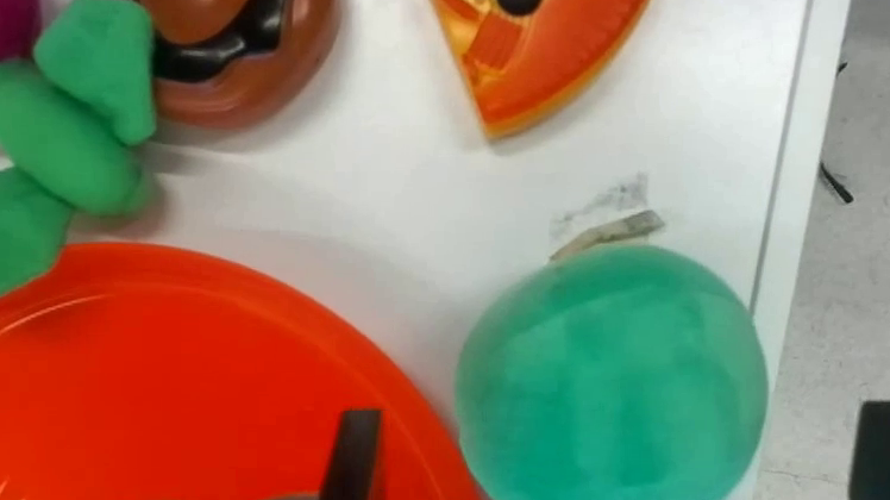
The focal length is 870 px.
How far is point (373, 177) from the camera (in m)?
0.225
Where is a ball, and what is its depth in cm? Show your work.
Pixel: (612, 372)
Edges: (462, 446), (759, 347)
Span in pixels = sqrt((759 - 462)^2 + (446 - 347)^2) = 313 px
Physical span: about 6.5 cm
Depth = focal length * physical span / span in pixels = 870 * 6.5 / 313 = 18.1 cm
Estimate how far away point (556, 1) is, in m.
0.202
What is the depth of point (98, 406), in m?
0.230
